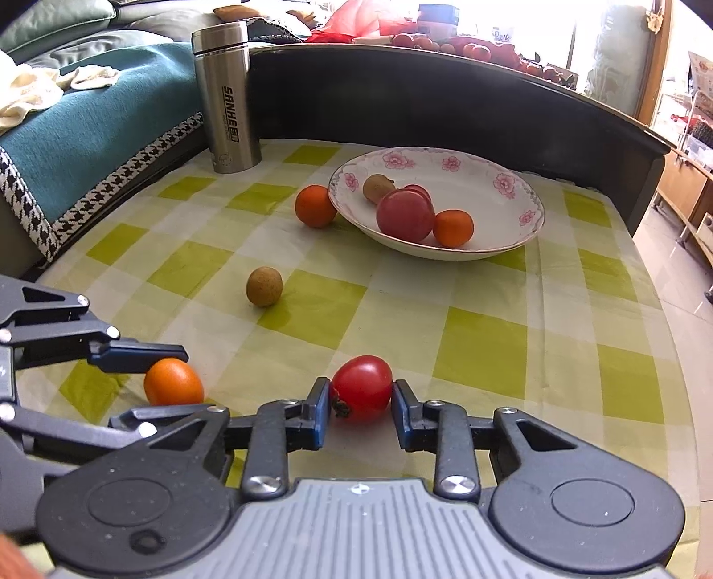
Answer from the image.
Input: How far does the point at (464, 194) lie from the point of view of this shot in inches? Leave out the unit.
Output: 11.7
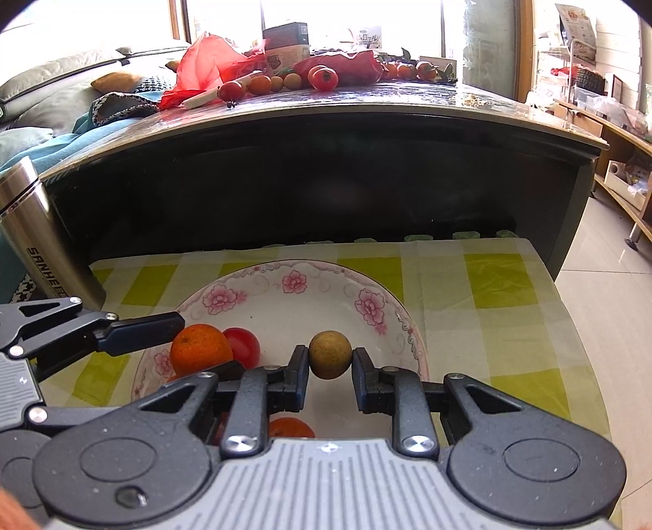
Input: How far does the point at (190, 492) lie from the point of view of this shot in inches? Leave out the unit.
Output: 1.5
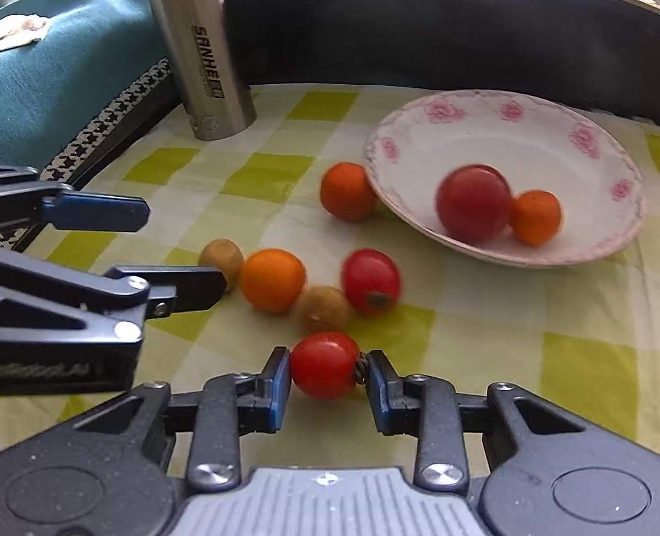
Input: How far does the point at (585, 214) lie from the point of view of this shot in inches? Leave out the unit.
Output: 8.1
